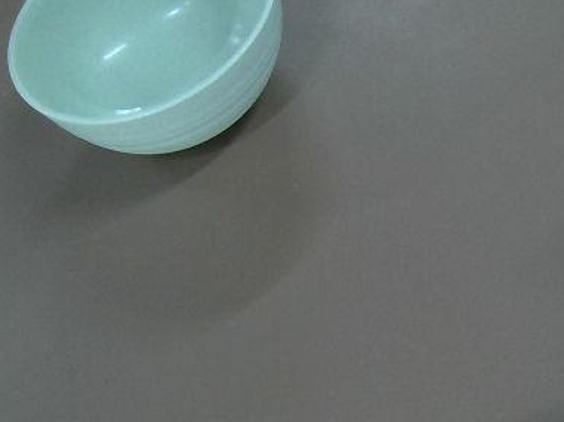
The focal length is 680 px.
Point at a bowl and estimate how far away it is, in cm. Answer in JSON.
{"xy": [144, 49], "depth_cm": 37.5}
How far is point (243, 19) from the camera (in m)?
0.357
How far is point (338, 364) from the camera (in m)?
0.284
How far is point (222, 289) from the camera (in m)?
0.311
